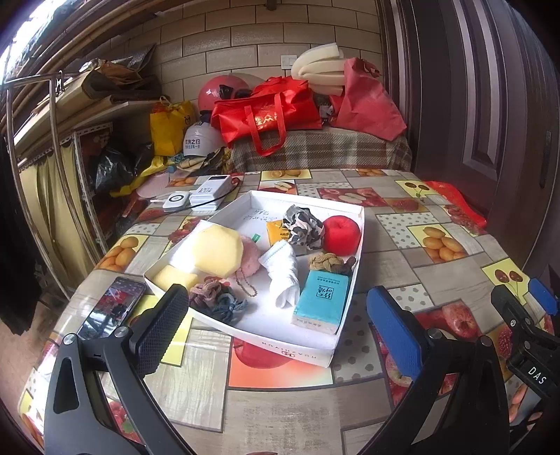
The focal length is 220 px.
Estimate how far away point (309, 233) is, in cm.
30.2
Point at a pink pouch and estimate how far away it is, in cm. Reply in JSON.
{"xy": [249, 261], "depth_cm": 27.5}
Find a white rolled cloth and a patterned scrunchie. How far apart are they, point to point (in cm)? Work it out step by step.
White rolled cloth: pixel (285, 271), depth ≈ 25.5 cm
Patterned scrunchie: pixel (303, 226), depth ≈ 29.1 cm
Gap in the image plane ≈ 6.0 cm
Depth gap = 29.1 - 25.5 = 3.6 cm
Distance = sqrt(gap in the image plane^2 + depth gap^2) = sqrt(6.0^2 + 3.6^2) = 7.0 cm
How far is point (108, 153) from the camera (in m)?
0.769
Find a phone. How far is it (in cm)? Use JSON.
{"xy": [112, 306], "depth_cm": 23.0}
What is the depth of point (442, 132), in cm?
66.7
